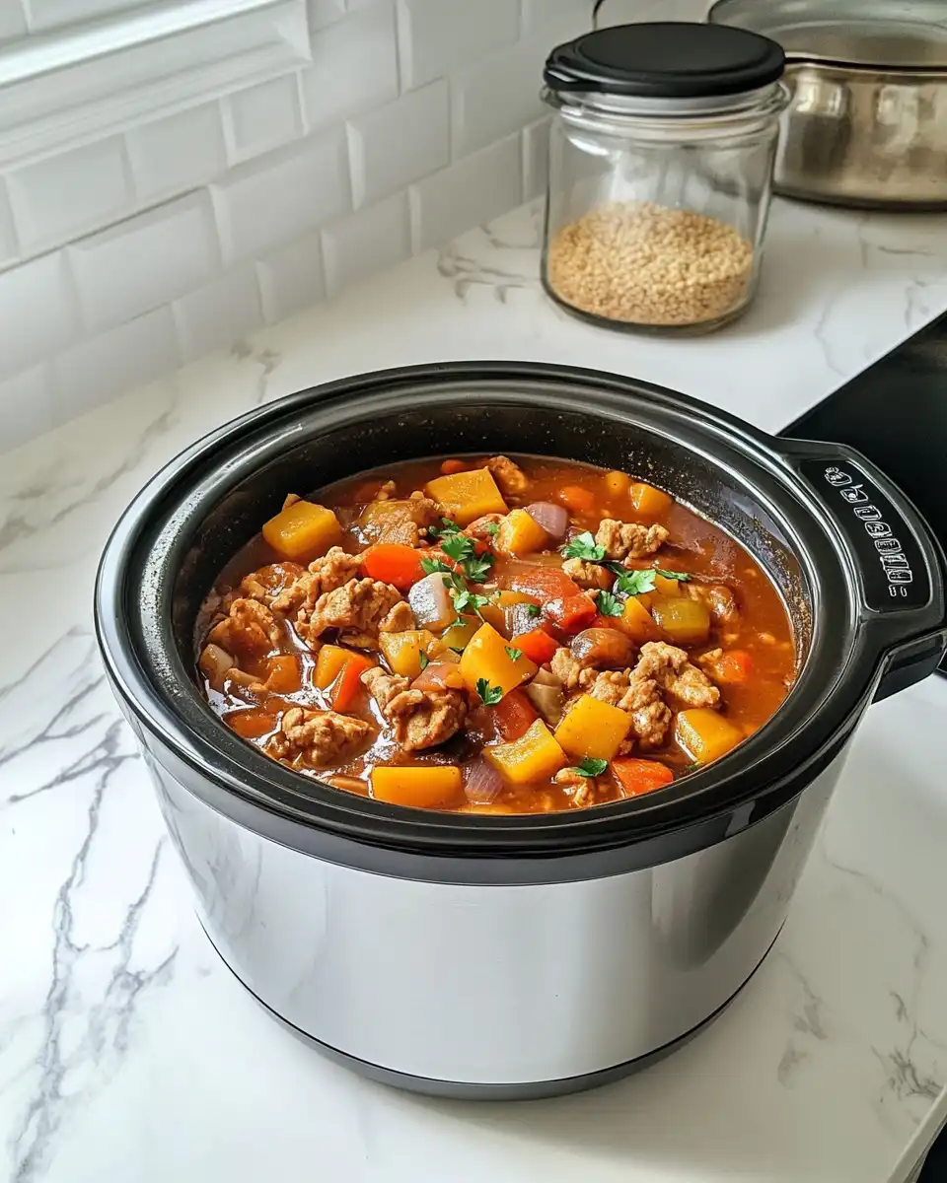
* **the glass storage jar est. width:** 11.7 centimetres.
* **the butternut squash cube seen at (416,785) vs the black jar lid seen at (667,61) farther:** The black jar lid.
* **the ground beef chunk seen at (416,710) tip-to-tip length:** 3.7 centimetres.
